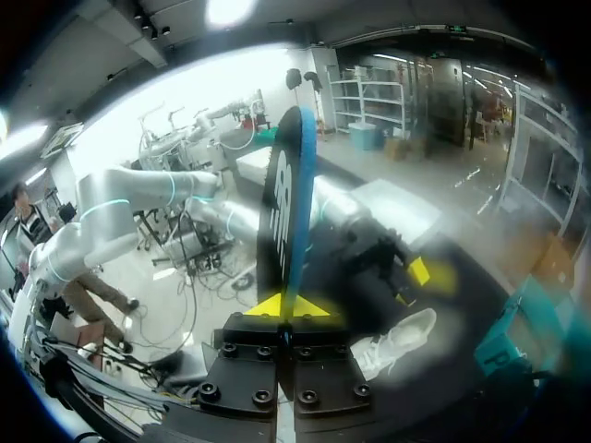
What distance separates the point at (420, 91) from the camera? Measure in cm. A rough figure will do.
Roughly 209 centimetres.

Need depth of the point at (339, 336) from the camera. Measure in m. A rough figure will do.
About 0.07 metres from the camera.

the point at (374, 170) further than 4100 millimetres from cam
no

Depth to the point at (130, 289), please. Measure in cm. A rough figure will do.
Roughly 169 centimetres from the viewpoint.

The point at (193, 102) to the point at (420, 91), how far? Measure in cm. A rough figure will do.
Straight line: 424 centimetres.

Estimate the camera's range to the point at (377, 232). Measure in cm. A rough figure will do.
Somewhere near 35 centimetres.

